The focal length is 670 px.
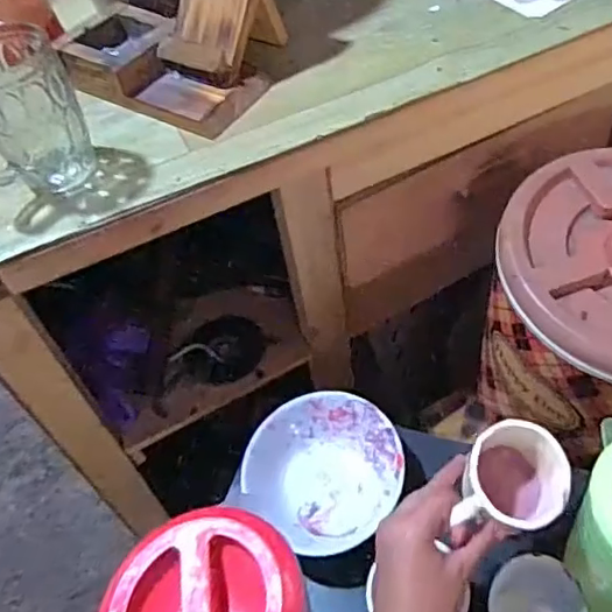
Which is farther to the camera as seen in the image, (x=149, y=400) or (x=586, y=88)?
(x=149, y=400)

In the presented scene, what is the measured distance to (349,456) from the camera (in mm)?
736

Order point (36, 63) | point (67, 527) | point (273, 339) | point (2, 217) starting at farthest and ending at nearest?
point (67, 527) > point (273, 339) > point (2, 217) > point (36, 63)

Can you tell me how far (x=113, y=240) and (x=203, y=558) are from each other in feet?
0.875

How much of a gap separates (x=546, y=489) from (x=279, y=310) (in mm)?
456

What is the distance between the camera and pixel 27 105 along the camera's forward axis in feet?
1.749

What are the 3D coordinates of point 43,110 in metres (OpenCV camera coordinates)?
(-0.205, -0.157, 0.543)

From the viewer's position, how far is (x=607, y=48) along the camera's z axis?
70.3 cm

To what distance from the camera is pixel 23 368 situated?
681 millimetres

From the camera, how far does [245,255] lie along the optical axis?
0.881m

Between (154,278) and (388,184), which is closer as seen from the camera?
(388,184)

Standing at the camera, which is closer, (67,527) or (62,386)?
(62,386)

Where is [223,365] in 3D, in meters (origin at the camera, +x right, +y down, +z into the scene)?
(-0.100, 0.070, 0.885)

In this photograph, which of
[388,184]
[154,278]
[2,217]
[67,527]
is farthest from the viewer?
[67,527]

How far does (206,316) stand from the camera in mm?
863

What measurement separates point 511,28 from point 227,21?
0.984 feet

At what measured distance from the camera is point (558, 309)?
22.78 inches

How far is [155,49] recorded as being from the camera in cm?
64.6

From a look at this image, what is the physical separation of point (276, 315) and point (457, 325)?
0.795 ft

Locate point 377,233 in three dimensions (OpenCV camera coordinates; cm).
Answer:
(8.1, -8.3, 74.7)

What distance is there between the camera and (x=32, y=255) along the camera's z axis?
0.578 m

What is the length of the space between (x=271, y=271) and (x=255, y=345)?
9.9 cm

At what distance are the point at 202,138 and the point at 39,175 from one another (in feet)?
0.457
